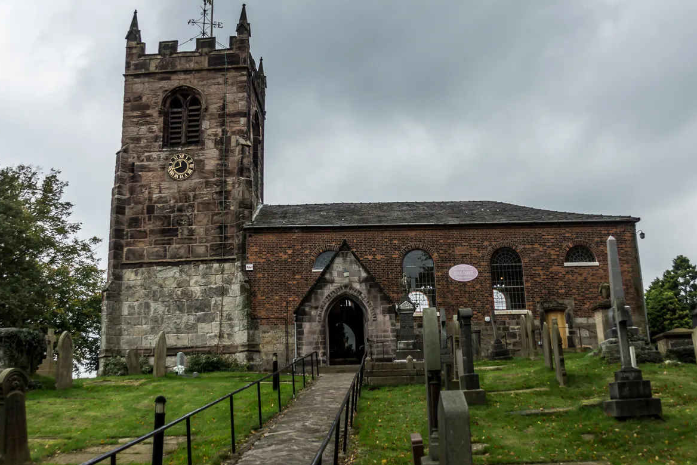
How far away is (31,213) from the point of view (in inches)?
1278

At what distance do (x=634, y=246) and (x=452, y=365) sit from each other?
16373 mm

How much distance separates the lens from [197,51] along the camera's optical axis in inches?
1131

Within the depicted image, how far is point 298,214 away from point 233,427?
18.8 meters

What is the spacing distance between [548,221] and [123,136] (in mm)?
18341

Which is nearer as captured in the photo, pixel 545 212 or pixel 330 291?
pixel 330 291

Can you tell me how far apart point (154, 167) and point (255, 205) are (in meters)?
4.57

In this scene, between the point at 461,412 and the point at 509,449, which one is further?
the point at 509,449

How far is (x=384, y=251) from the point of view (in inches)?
1069

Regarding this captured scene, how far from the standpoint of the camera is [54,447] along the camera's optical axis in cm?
1093

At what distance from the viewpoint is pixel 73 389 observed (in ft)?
59.3

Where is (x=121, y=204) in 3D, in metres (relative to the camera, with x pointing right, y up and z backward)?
(-9.35, 1.16, -27.11)

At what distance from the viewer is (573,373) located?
15698 millimetres

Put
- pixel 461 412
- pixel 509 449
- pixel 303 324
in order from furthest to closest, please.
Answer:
pixel 303 324, pixel 509 449, pixel 461 412

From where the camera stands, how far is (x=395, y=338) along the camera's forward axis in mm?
22770

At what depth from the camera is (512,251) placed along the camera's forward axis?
27.4 m

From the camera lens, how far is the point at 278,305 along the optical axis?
26130 mm

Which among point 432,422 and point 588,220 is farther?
point 588,220

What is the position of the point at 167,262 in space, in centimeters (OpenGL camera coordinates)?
(-725, -119, -2650)

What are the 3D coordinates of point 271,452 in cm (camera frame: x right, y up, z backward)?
(-116, -333, -1013)

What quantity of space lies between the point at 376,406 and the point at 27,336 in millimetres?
10079

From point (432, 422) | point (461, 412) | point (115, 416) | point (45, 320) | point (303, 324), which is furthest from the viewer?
point (45, 320)

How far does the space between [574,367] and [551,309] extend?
9.85 metres
